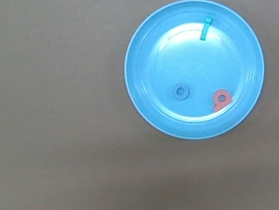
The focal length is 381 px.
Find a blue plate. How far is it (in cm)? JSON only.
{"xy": [167, 43], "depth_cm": 55.1}
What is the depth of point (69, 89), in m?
0.56
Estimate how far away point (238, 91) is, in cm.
55.9
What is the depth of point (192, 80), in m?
0.56
